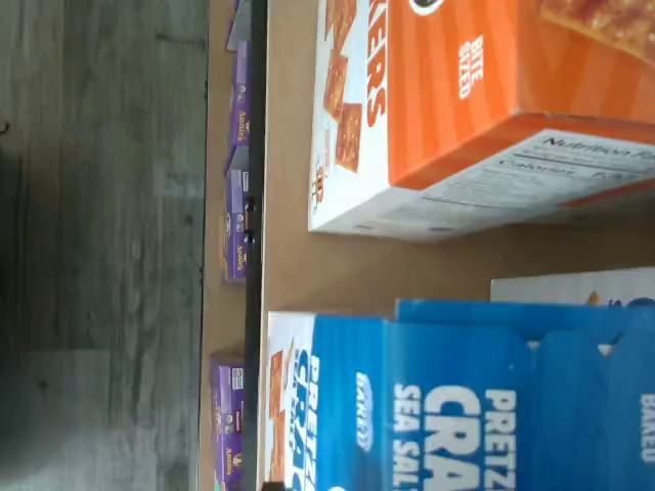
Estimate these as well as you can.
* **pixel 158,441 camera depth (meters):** 0.974
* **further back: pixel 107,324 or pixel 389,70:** pixel 107,324
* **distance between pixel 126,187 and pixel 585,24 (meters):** 0.954
